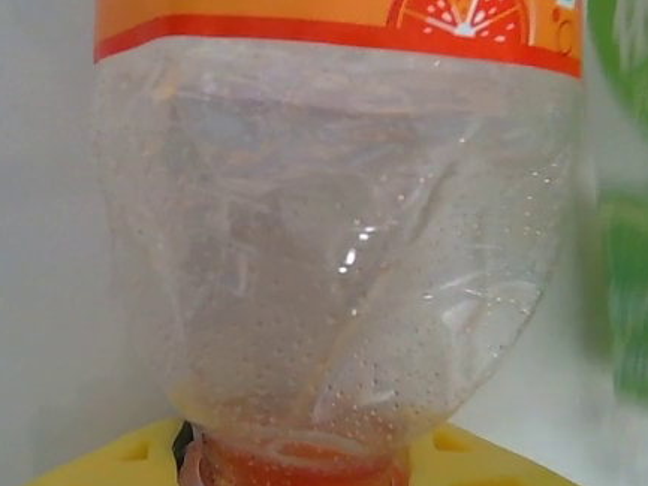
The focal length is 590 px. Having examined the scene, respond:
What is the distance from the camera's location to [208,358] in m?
0.064

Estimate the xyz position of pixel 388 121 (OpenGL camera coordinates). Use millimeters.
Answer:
(6, 12, -60)

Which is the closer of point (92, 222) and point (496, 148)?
point (496, 148)

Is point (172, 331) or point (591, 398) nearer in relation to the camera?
point (172, 331)

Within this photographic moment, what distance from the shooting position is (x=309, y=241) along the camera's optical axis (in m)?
0.060

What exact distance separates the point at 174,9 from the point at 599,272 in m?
0.086

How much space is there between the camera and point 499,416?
0.106m

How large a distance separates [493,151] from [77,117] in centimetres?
6.5

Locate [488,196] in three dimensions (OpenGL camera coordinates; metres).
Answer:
(0.018, 0.005, -0.065)

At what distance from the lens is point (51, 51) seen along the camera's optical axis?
0.299 ft

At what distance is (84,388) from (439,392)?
2.26 inches

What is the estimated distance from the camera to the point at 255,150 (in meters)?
0.060

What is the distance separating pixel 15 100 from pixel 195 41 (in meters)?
0.046

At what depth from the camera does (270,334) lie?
62 mm

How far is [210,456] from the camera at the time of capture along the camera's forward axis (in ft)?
0.222

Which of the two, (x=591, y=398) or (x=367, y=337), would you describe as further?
(x=591, y=398)

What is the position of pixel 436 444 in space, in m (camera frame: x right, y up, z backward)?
(0.015, -0.027, -0.080)

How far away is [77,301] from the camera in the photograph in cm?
9.1

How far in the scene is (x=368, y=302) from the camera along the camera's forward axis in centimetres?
6.1

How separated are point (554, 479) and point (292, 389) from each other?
0.034 m

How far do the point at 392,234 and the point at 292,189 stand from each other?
0.037ft
